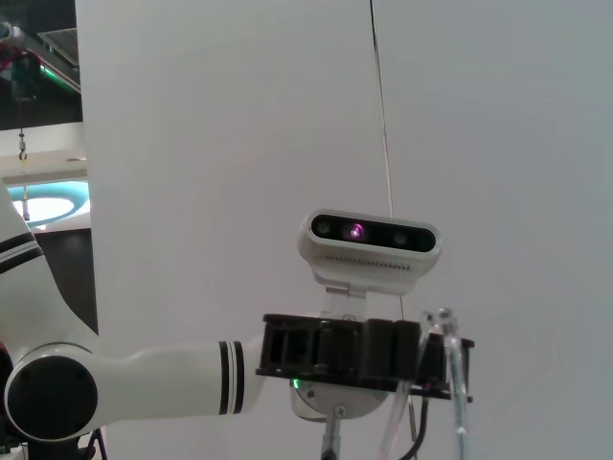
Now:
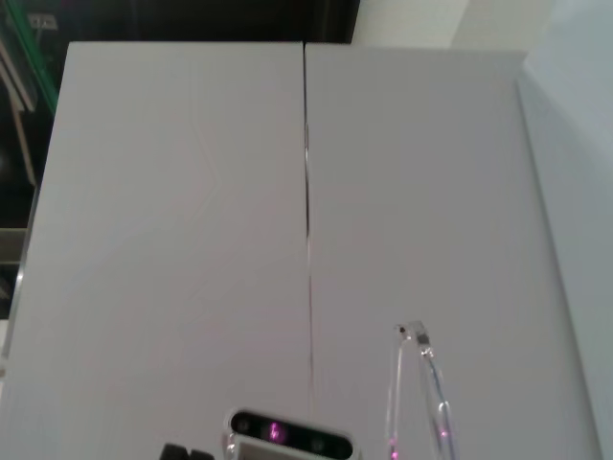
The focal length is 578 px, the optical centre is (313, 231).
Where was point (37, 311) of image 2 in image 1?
[102, 118]
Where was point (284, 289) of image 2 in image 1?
[347, 68]
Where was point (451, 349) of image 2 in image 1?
[538, 113]
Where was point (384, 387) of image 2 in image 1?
[462, 162]
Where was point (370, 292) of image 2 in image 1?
[443, 60]
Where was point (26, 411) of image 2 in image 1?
[114, 214]
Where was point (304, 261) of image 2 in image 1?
[366, 32]
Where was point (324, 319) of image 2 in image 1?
[393, 97]
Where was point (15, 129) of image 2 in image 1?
out of view
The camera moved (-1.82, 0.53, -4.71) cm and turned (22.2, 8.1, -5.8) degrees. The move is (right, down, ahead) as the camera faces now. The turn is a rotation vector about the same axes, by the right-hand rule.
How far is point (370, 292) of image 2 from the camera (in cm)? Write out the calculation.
Same point in image 1: (443, 60)
Lens distortion: small
Without the rotation = (443, 60) rotated by (-22.2, -8.1, 5.8) degrees = (360, 299)
Shift in x = 360 - 370 = -10 px
Pixels from centre = 360 - 313 = 47 px
Depth = (focal length * move right - pixels from centre * move ahead) / shift = (578 * (-1.82) - 47 * (-4.71)) / (-10) = (-1051.96 - (-221.37)) / (-10) = -830.59 / (-10) = 83.1 cm
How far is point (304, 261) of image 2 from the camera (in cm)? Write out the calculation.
Same point in image 1: (366, 32)
Lens distortion: small
Without the rotation = (366, 32) rotated by (-22.2, -8.1, 5.8) degrees = (290, 266)
Shift in x = 290 - 304 = -14 px
Pixels from centre = 290 - 313 = -23 px
Depth = (focal length * move right - pixels from centre * move ahead) / shift = (578 * (-1.82) - (-23) * (-4.71)) / (-14) = (-1051.96 - 108.33) / (-14) = -1160.29 / (-14) = 82.9 cm
